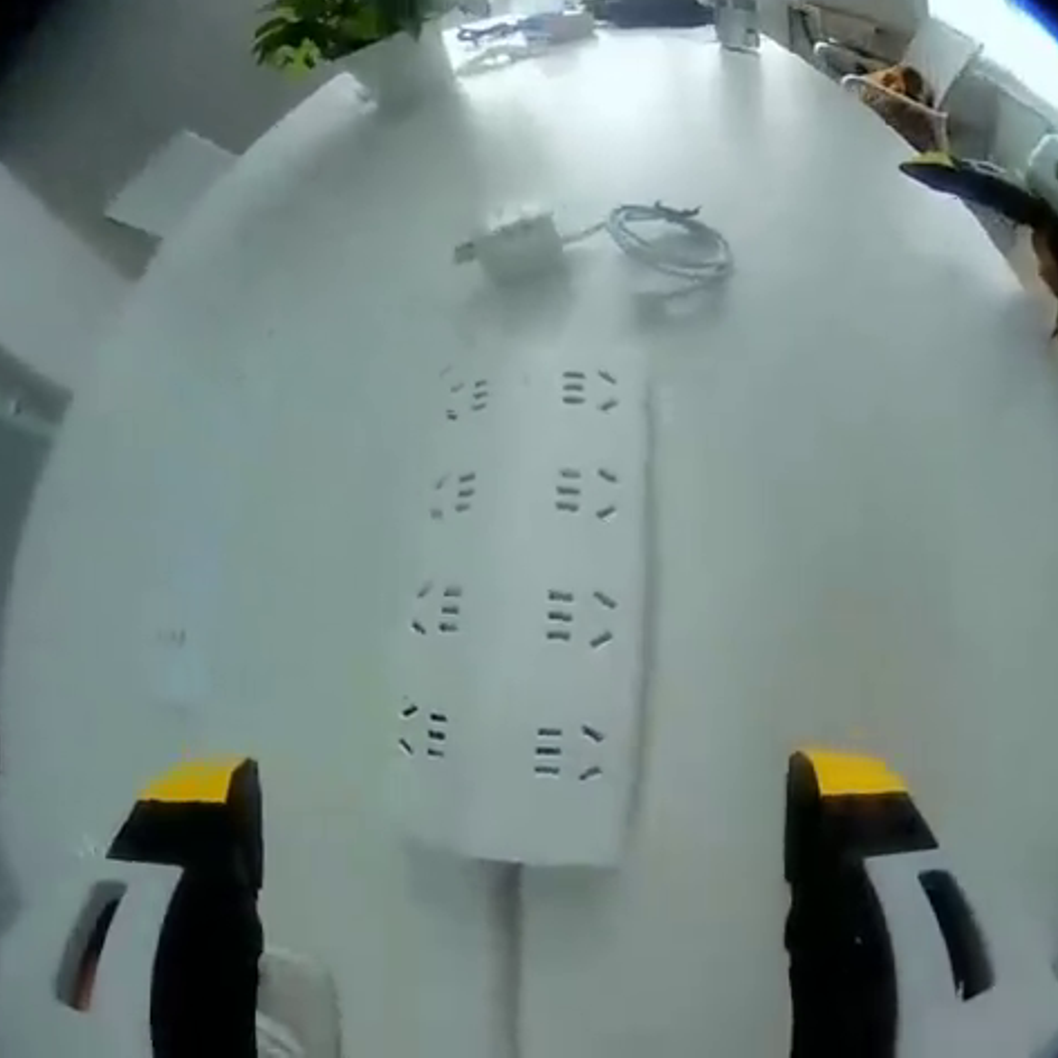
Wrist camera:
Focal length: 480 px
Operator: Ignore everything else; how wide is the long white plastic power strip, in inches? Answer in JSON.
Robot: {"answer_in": 4}
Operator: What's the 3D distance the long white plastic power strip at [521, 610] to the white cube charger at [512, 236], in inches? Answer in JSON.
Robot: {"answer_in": 8}
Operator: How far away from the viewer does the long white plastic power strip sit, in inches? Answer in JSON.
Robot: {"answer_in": 6}
